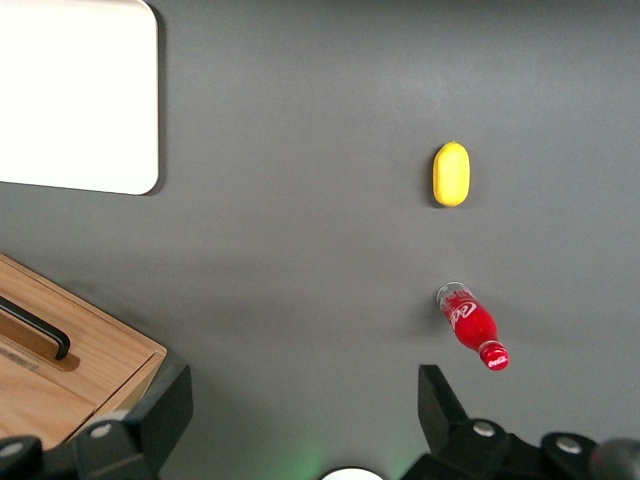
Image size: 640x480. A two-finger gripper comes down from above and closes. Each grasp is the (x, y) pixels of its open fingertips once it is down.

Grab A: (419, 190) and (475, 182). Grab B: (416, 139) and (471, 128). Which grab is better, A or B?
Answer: A

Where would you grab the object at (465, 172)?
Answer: [[440, 205], [448, 140]]

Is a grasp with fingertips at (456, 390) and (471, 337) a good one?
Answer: No

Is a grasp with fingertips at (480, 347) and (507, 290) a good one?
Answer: No

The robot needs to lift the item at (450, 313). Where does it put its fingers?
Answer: [[462, 358], [507, 327]]

